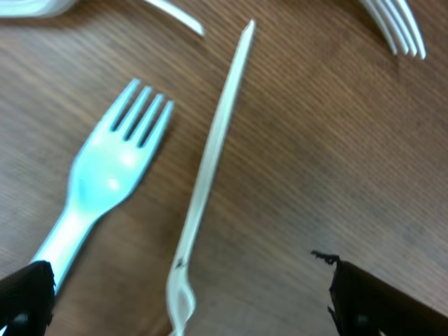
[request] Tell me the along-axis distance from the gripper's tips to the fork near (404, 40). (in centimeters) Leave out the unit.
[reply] 6.9
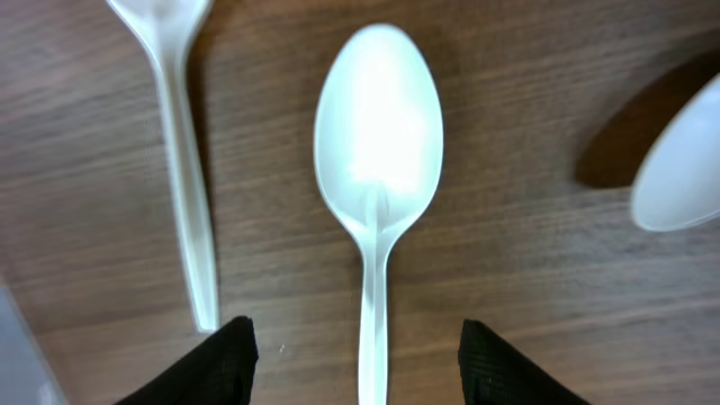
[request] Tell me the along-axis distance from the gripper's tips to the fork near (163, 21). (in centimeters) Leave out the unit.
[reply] 4.5
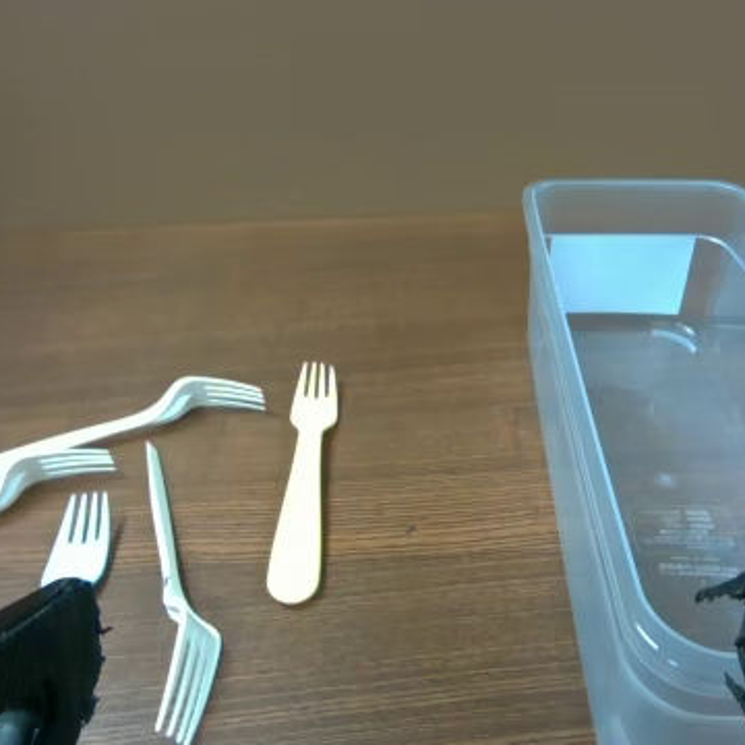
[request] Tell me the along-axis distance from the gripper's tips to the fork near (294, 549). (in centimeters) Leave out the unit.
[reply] 16.9
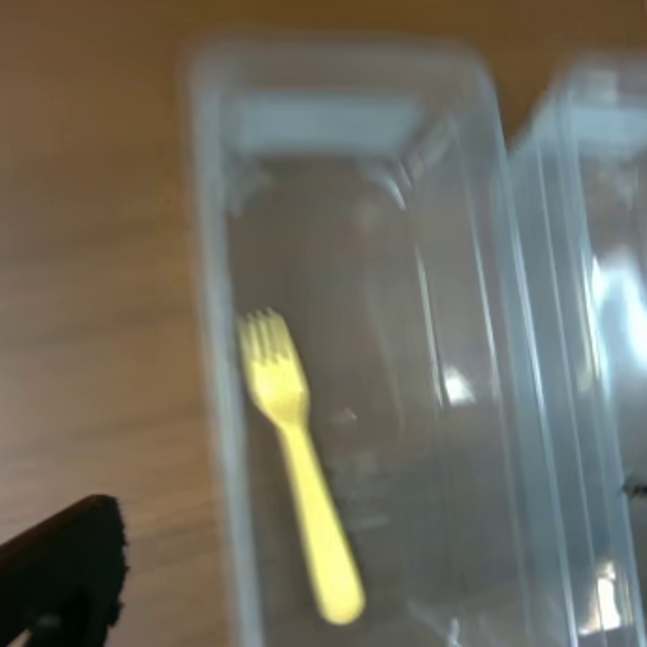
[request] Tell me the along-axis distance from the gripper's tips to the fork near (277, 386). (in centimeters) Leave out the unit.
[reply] 19.1
